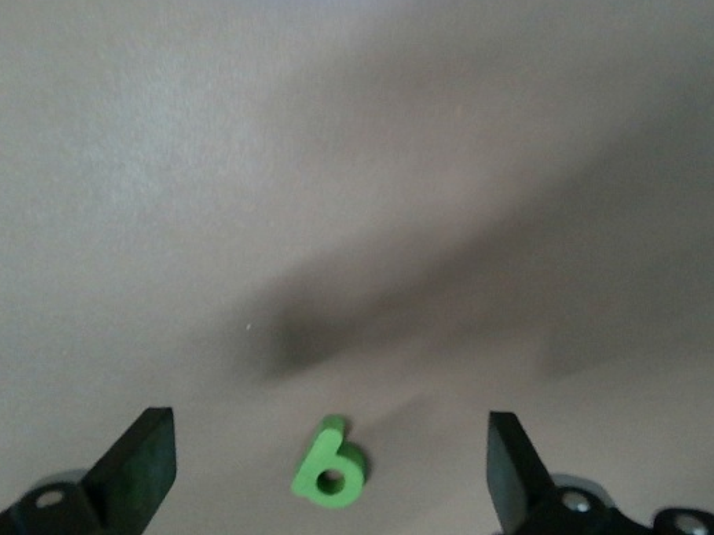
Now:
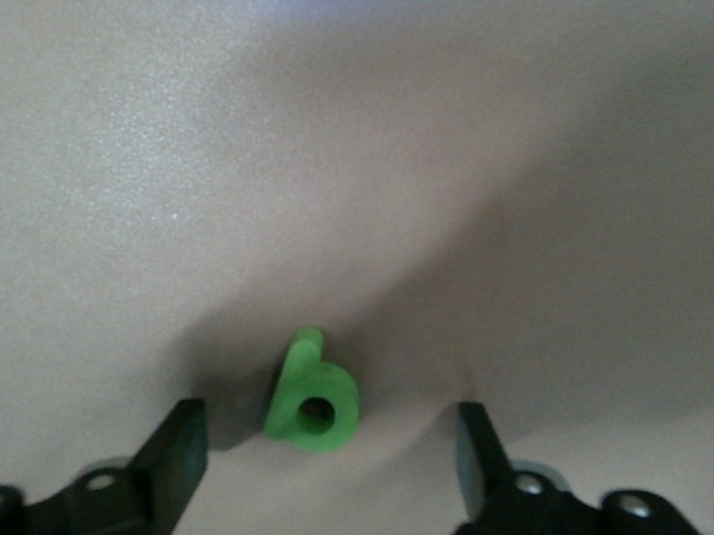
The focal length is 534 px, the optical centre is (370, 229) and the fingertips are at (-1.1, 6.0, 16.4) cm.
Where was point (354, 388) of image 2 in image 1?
[363, 466]
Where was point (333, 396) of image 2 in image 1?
[346, 470]
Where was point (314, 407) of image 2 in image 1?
[331, 476]
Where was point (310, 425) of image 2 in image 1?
[326, 488]
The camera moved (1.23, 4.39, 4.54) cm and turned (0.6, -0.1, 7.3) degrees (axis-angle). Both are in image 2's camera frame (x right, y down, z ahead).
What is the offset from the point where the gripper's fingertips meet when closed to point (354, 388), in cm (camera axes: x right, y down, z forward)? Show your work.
In image 1: (363, 466)
Lens distortion: small
Without the rotation = (363, 466) rotated by (-0.6, 0.1, -7.3) degrees = (395, 472)
Disparity in y = 472 − 388 = 84 px
Pixels from centre = 472 − 229 = 243 px
Depth = (focal length × move down − pixels from centre × move ahead) / disparity = (534 × 4.39 − 243 × 4.54) / 84 = (2344.26 − 1103.22) / 84 = 1241.04 / 84 = 14.8 cm
Right of the camera = (x − centre x) × depth / focal length = (354 − 370) × 14.8 / 534 = -0.4 cm
Down from the camera = (y − centre y) × depth / focal length = (388 − 229) × 14.8 / 534 = 4.4 cm
From the fingertips = (right, down, depth) − fingertips = (-0.4, 4.4, 14.8) − (-1.1, 6.0, 16.4) = (0.7, -1.6, -1.6) cm
If I closed now, would that point be between the fingertips? maybe
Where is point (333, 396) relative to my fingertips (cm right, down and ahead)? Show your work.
In image 1: (346, 470)
Lens distortion: small
Without the rotation = (346, 470) rotated by (-0.6, 0.1, -7.3) degrees = (378, 478)
Disparity in y = 478 − 396 = 82 px
Pixels from centre = 478 − 229 = 249 px
Depth = (focal length × move down − pixels from centre × move ahead) / disparity = (534 × 4.39 − 249 × 4.54) / 82 = (2344.26 − 1130.46) / 82 = 1213.8 / 82 = 14.8 cm
Right of the camera = (x − centre x) × depth / focal length = (333 − 370) × 14.8 / 534 = -1.0 cm
Down from the camera = (y − centre y) × depth / focal length = (396 − 229) × 14.8 / 534 = 4.6 cm
From the fingertips = (right, down, depth) − fingertips = (-1.0, 4.6, 14.8) − (-1.1, 6.0, 16.4) = (0.1, -1.4, -1.6) cm
If I closed now, would that point be between the fingertips? maybe
